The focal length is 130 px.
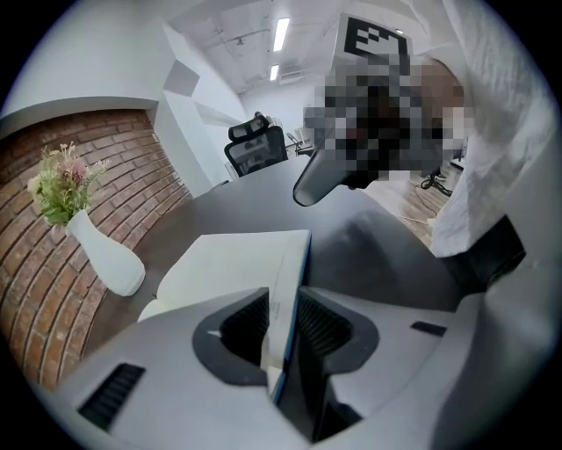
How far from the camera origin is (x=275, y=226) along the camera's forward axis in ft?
0.701

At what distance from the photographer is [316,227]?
0.185 metres

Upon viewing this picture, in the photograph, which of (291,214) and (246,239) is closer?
(246,239)

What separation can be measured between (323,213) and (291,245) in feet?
0.263

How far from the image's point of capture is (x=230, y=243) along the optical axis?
0.205 m

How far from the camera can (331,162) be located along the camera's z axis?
9.9 centimetres

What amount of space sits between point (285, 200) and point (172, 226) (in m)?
0.418

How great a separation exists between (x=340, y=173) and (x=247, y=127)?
127.3 cm

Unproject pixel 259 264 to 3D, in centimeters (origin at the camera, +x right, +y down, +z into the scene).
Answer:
(-2.8, 4.7, 15.4)

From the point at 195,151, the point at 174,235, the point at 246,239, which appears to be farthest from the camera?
the point at 195,151

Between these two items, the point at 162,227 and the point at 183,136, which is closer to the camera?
the point at 162,227

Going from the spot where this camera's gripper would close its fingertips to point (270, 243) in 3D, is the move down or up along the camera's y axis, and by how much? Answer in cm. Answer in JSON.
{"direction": "up", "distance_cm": 2.9}

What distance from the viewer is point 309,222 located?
0.646 feet

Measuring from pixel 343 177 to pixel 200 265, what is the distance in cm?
22.0

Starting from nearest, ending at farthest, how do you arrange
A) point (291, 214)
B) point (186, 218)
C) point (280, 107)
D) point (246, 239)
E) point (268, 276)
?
point (268, 276), point (246, 239), point (291, 214), point (186, 218), point (280, 107)

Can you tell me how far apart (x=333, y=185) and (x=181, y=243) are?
338 mm

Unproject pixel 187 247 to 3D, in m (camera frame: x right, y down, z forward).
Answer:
(-0.205, 0.048, 0.249)

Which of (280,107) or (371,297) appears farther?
(280,107)

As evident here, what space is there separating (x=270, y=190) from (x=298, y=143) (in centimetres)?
424.4

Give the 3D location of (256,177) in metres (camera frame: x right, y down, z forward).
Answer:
(-0.095, -0.179, 0.474)

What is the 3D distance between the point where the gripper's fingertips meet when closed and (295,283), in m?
0.013

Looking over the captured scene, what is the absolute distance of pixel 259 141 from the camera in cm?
103.5

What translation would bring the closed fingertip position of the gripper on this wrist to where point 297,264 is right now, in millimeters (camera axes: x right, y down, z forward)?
(8, -11, 30)

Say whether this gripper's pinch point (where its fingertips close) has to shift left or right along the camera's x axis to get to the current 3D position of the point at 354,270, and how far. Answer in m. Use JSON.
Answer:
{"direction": "right", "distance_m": 0.065}

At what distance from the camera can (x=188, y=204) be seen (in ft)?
1.768

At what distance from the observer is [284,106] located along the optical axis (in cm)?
382.7

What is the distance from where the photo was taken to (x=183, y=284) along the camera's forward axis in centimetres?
16.0
